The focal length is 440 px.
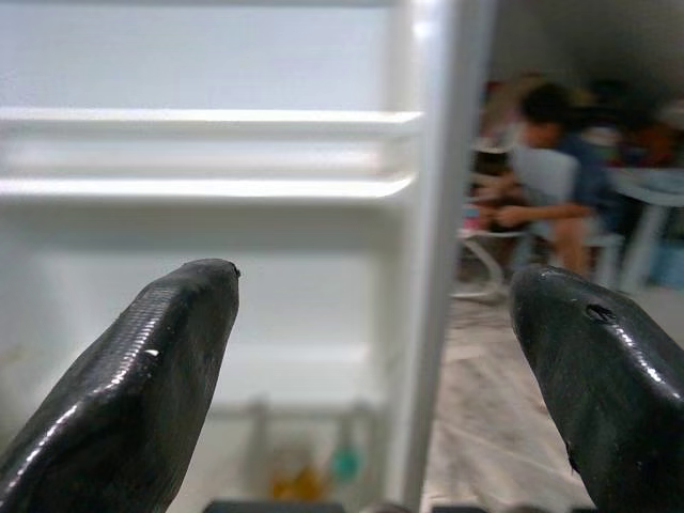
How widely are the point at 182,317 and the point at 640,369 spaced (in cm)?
6.9

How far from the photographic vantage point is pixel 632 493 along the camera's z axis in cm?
6.3

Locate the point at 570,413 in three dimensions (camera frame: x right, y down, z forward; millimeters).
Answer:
(39, 28, 77)

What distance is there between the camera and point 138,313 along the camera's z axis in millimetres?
68

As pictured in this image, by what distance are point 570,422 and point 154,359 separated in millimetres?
71

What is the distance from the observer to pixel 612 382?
6.6 centimetres

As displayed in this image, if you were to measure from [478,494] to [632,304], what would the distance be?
991 millimetres

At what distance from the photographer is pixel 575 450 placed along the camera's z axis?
0.076 m

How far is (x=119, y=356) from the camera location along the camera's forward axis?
0.197 ft

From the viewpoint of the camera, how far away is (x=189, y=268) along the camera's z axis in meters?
0.087

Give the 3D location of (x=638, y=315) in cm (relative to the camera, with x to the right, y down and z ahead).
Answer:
(4.7, 1.0, 7.0)

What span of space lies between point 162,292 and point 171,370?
0.048 feet

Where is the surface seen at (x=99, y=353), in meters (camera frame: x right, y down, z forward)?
(-0.035, 0.014, 0.061)

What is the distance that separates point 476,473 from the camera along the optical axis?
931mm

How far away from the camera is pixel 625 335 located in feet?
0.219

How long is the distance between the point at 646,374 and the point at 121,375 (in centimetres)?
7.3

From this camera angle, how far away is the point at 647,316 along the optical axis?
0.231ft
